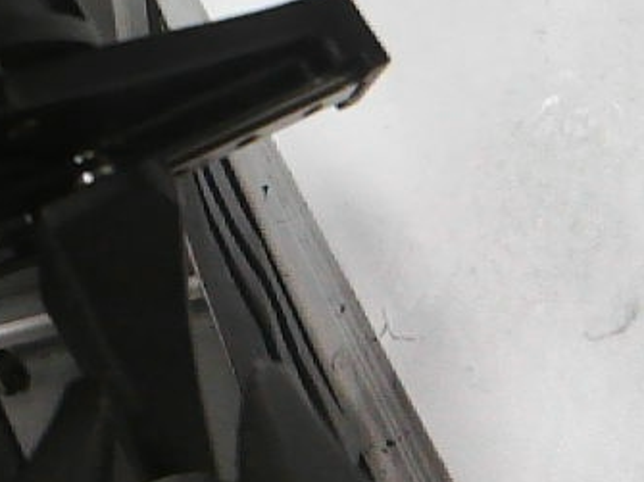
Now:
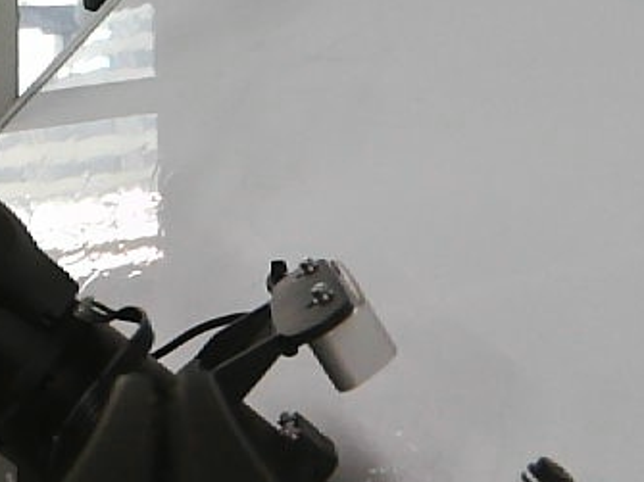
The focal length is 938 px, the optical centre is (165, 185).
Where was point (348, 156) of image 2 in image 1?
out of view
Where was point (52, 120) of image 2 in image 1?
out of view
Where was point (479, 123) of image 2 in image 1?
out of view
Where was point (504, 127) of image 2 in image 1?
out of view
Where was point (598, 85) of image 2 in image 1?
out of view
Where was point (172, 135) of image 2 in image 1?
out of view
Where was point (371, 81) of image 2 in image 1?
out of view
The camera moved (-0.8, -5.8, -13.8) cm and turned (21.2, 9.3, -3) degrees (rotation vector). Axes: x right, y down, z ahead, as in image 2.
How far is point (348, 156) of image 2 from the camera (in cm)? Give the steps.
Match in image 1: out of view, so can't triangulate
Depth by eye ≈ 54.1 cm
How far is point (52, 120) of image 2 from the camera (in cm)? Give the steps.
Match in image 1: out of view, so can't triangulate
Depth by eye ≈ 85.5 cm
